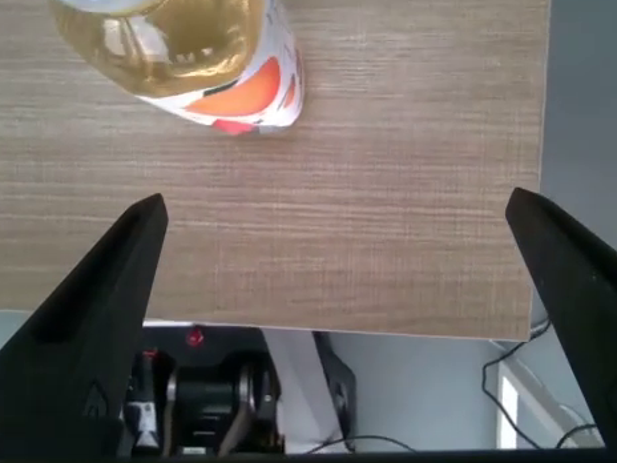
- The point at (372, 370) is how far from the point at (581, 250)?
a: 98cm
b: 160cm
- a
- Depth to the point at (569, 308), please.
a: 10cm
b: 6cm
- a
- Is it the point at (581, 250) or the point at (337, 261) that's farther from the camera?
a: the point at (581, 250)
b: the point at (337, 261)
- b
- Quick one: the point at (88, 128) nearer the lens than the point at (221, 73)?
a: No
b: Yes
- a
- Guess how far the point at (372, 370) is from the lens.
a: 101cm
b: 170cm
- a
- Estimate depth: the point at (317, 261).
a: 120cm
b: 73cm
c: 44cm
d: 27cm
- d
